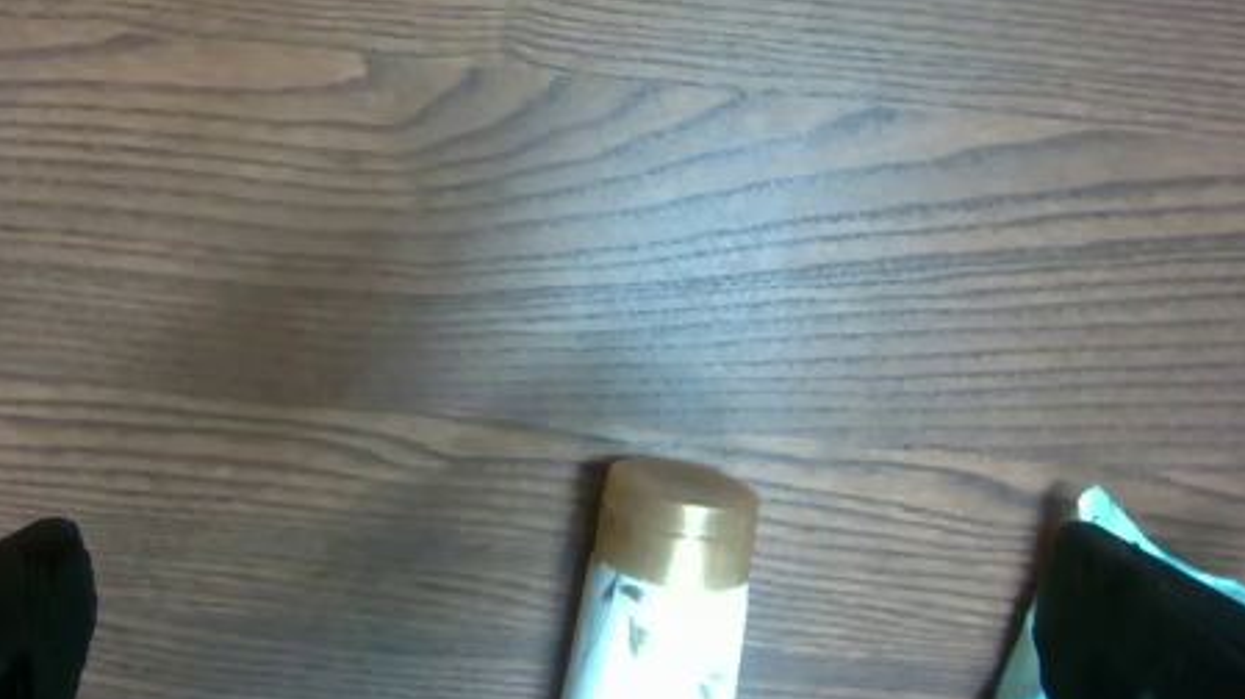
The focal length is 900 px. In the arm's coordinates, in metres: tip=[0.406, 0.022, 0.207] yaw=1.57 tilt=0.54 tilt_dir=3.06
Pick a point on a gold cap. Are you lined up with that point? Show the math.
Gold cap: at (675, 514)
Spot straight below the gripper: (521, 406)
Offset right in the picture ≈ 0.044 m
Offset up in the picture ≈ -0.027 m
Picture right, in the arm's axes = (cos(yaw), sin(yaw)) = (cos(1.57), sin(1.57)) = (0.001, 1.000)
Picture up, in the arm's axes = (-sin(yaw), cos(yaw)) = (-1.000, 0.001)
Move = offset right × picture right + offset up × picture up = 0.044 × (0.001, 1.000) + (-0.027) × (-1.000, 0.001) = (0.027, 0.044) m
New position = tip + move = (0.406, 0.022) + (0.027, 0.044) = (0.433, 0.066) m
Distance to move = √(0.027² + 0.044²) = 0.052 m
Lined up (within 0.02 m)? 0.052 ≥ 0.02, so no
